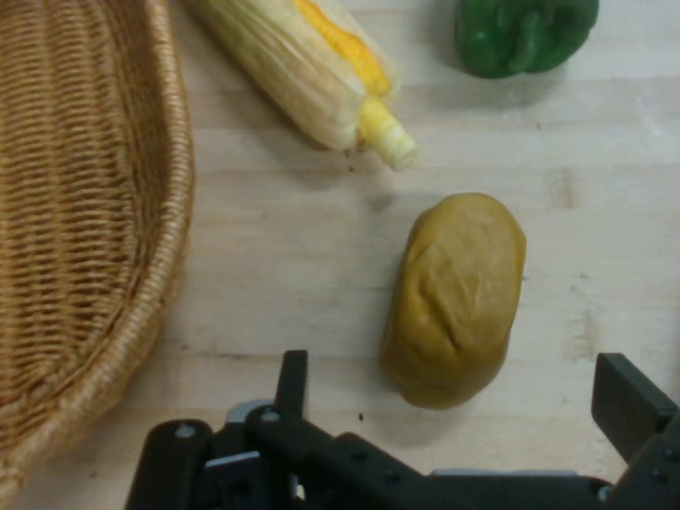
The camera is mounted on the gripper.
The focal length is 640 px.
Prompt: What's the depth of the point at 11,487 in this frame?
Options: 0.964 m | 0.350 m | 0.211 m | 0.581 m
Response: 0.211 m

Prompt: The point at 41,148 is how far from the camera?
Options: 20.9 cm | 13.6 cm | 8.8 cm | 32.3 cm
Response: 32.3 cm

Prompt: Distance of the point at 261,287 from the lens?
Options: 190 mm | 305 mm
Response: 305 mm

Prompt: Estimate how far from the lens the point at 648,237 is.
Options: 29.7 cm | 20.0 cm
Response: 29.7 cm

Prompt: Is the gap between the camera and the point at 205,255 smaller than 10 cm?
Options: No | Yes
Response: No

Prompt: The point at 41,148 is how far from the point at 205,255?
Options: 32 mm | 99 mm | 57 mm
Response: 99 mm

